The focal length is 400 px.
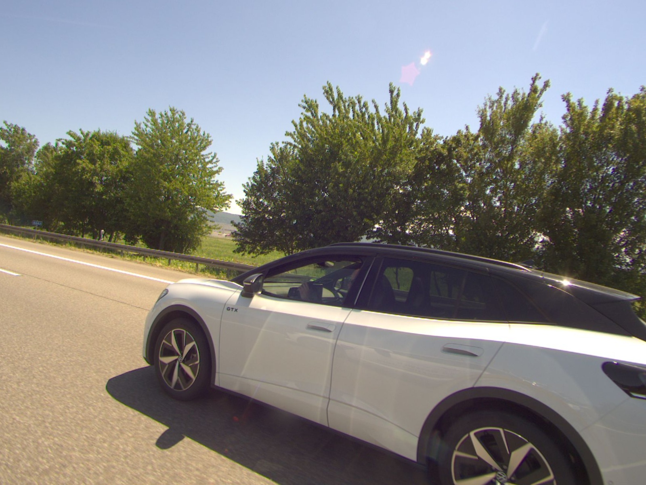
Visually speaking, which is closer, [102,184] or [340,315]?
[340,315]

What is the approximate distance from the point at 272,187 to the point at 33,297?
15742 mm

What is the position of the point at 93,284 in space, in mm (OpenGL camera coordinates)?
(-6033, -1067, -10391)

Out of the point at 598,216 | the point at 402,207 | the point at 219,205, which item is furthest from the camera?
the point at 219,205

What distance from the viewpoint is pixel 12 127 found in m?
39.4

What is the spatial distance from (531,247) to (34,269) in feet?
55.7

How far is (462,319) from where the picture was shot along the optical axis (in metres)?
2.52

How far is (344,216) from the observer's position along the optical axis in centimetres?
1794

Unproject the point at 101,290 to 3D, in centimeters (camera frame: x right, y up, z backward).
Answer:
(-531, -112, -945)

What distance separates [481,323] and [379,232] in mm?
15314

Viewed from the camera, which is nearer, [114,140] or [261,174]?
[261,174]

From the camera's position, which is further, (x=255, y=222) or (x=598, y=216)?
(x=255, y=222)

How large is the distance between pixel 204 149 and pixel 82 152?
11.5 m

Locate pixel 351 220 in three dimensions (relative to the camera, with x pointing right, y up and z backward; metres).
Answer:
(1.28, 0.99, -18.39)

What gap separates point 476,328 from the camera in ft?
8.51

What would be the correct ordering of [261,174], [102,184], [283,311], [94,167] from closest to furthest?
1. [283,311]
2. [261,174]
3. [94,167]
4. [102,184]

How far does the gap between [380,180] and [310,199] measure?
3.77 m

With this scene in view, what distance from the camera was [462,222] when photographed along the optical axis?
16321mm

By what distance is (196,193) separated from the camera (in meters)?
26.5

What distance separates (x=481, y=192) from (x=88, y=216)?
97.7 feet

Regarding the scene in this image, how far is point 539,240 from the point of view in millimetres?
14852

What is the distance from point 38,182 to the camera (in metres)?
35.5

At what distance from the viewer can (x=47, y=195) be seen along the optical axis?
33.6m
